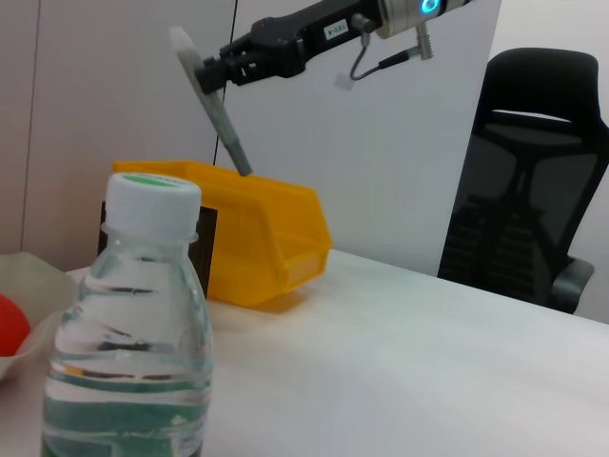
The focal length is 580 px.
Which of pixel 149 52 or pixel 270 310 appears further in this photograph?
pixel 149 52

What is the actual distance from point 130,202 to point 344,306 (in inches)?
19.29

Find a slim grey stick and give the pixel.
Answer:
(224, 118)

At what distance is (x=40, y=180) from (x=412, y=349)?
1.397 ft

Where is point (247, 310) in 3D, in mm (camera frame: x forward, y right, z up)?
(591, -51, -82)

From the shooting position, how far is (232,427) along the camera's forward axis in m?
0.382

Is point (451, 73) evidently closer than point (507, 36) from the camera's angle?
Yes

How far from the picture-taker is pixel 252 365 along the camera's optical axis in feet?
1.555

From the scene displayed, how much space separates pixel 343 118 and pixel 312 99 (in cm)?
5.7

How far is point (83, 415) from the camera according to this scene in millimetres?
189

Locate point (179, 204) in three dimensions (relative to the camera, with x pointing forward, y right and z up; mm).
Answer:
(192, -39, 9)

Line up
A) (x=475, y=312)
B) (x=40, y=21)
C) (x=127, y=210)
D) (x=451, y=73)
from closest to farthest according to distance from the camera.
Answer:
(x=127, y=210), (x=40, y=21), (x=475, y=312), (x=451, y=73)

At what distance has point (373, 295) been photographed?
0.713 meters

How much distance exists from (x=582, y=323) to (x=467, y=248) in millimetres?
1041

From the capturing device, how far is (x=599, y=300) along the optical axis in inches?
70.69

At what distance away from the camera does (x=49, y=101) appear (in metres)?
0.610

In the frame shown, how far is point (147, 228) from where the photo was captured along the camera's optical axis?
0.189 m

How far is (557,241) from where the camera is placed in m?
1.618
